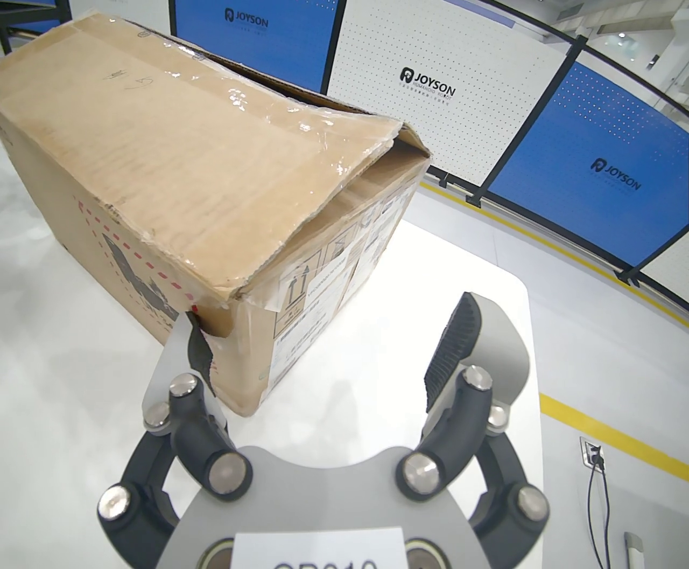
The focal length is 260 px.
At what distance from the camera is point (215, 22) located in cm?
195.2

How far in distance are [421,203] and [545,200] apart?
1.069m

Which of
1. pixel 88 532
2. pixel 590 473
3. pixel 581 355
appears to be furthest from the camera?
pixel 581 355

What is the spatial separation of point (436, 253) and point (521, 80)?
205.9 cm

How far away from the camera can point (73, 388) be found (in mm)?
202

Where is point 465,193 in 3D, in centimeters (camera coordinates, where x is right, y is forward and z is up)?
(114.0, 219.6, 77.3)

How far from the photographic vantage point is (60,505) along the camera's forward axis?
15.6cm

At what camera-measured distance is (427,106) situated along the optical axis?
189.9cm

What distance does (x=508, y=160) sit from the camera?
1.914 metres

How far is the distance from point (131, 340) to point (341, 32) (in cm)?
243.0

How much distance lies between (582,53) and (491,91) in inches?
21.86

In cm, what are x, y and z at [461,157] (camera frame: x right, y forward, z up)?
(103.1, 203.4, 101.4)

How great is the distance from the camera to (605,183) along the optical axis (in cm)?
175.1

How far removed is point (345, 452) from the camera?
0.722ft

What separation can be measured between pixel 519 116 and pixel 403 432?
2353 millimetres

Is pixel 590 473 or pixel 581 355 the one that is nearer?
pixel 590 473

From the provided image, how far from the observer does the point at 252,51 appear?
2.032 meters

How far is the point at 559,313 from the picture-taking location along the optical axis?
150.1cm

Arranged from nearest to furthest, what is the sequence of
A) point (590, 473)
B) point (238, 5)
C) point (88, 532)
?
point (88, 532)
point (590, 473)
point (238, 5)

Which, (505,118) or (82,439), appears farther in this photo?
(505,118)

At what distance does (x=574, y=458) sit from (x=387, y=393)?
48.45 inches

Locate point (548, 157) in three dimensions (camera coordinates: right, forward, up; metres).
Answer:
(1.588, 1.799, 0.934)

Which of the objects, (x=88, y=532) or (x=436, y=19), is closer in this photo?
(x=88, y=532)
